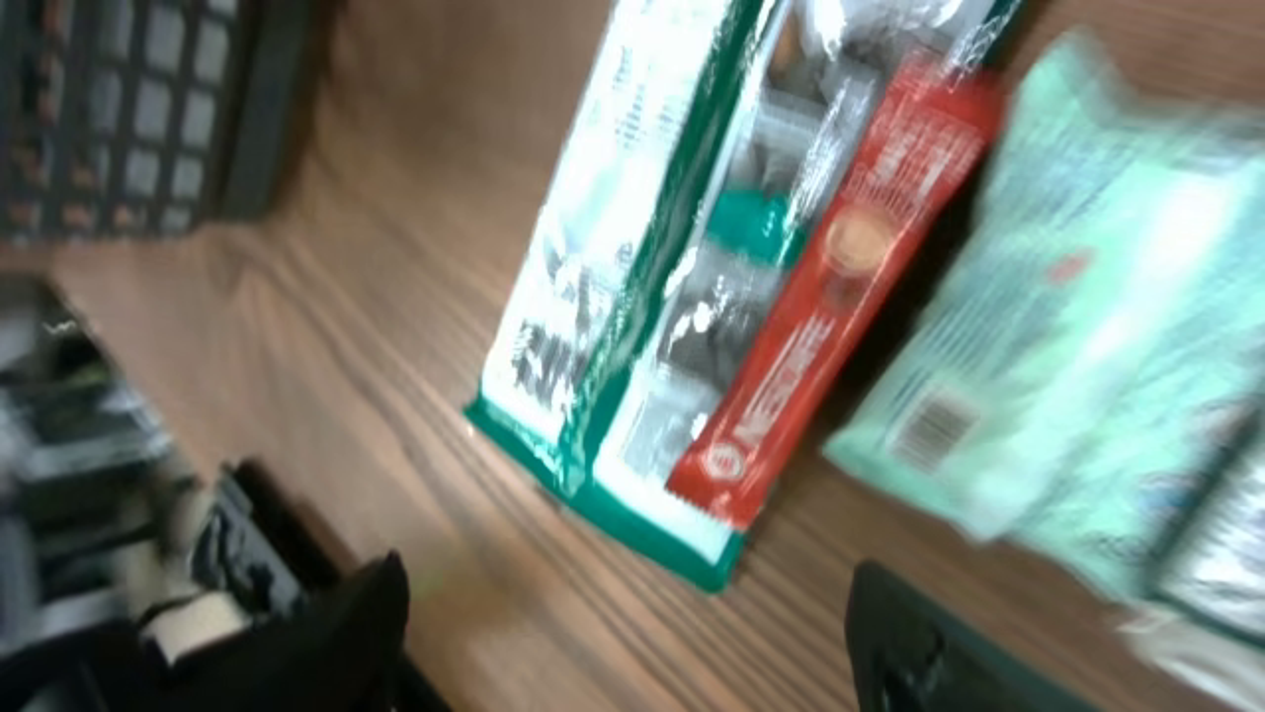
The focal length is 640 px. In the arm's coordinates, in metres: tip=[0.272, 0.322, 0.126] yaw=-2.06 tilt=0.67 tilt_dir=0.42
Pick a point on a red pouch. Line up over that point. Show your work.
Red pouch: pixel (937, 119)
Spot straight below the gripper: (833, 456)
Gap right in the image: about 0.027 m
Gap up in the image: about 0.096 m
Image right, in the arm's axes = (cos(yaw), sin(yaw)) = (cos(-2.06), sin(-2.06)) = (-0.470, -0.883)
Image up, in the arm's axes = (-sin(yaw), cos(yaw)) = (0.883, -0.470)
Move = gap right * image right + gap up * image up = 0.027 * (-0.470, -0.883) + 0.096 * (0.883, -0.470) = (0.072, -0.069) m
Target = tip + move = (0.272, 0.322) + (0.072, -0.069) = (0.344, 0.253) m
Distance to move = sqrt(0.072^2 + (-0.069)^2) = 0.100 m
Lined up before the move (within 0.02 m)? 0.100 >= 0.02, so no
